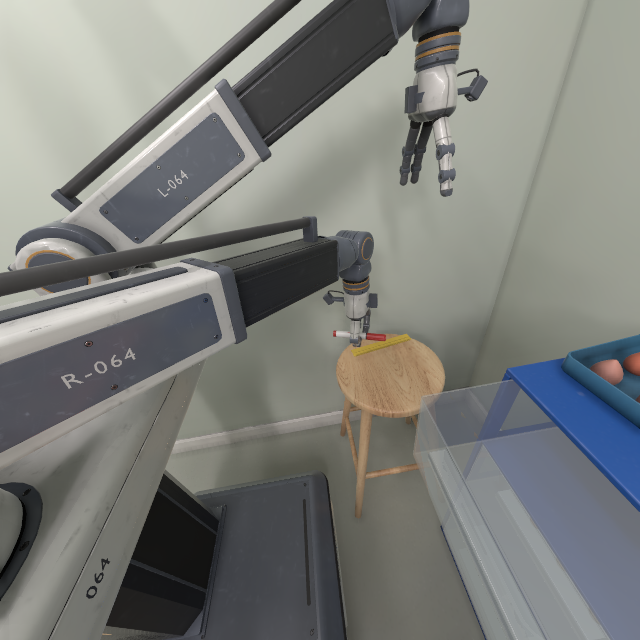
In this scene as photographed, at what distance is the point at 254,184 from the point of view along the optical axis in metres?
0.674

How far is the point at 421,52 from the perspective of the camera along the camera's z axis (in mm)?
348

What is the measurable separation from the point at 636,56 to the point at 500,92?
220mm

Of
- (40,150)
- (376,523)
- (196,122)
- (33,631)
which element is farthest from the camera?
(376,523)

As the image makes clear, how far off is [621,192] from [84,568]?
40.62 inches

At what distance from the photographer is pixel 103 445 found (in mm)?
251

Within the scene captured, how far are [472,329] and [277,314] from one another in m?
0.829

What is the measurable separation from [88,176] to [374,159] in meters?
0.618

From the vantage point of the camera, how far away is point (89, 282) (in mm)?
317

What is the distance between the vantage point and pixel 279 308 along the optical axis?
335 millimetres

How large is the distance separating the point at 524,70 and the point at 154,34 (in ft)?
2.731

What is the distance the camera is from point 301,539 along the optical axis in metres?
0.774

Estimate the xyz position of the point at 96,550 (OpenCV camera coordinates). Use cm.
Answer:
(-18.6, 19.1, 20.6)

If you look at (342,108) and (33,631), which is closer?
(33,631)

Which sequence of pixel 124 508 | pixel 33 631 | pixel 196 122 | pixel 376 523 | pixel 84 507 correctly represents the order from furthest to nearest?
1. pixel 376 523
2. pixel 196 122
3. pixel 124 508
4. pixel 84 507
5. pixel 33 631

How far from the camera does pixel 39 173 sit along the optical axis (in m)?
0.613

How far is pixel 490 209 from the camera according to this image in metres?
0.780

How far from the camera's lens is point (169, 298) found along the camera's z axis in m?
0.215

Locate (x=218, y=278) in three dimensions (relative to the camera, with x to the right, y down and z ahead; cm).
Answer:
(-10.1, -4.1, 24.6)

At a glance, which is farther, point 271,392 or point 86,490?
point 271,392

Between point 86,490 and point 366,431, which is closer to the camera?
point 86,490

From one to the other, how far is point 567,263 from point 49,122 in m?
1.335

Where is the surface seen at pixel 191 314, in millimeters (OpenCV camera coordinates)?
(-121, -5, 233)
